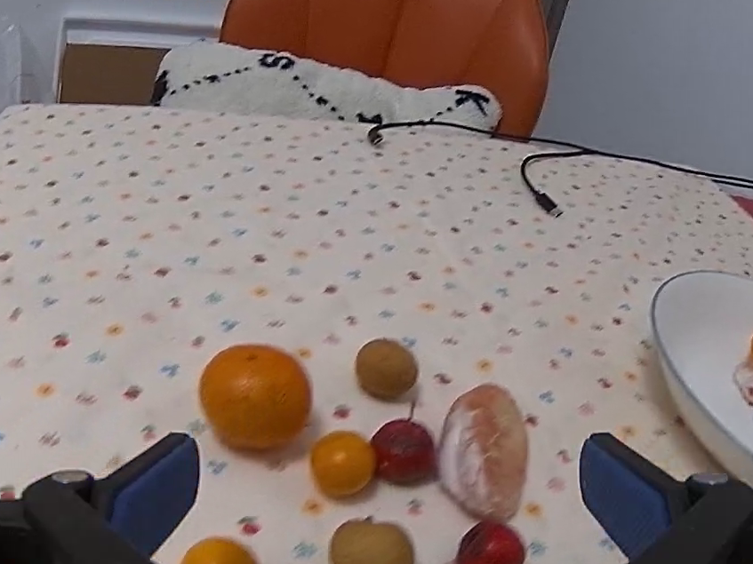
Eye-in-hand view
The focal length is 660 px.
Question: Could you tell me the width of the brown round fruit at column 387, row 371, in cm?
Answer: I'd put it at 2.7 cm.

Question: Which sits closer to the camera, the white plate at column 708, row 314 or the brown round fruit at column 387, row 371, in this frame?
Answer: The brown round fruit is closer to the camera.

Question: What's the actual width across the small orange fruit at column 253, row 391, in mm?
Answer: 41 mm, roughly.

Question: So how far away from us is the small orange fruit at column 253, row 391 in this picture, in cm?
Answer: The depth is 23.3 cm.

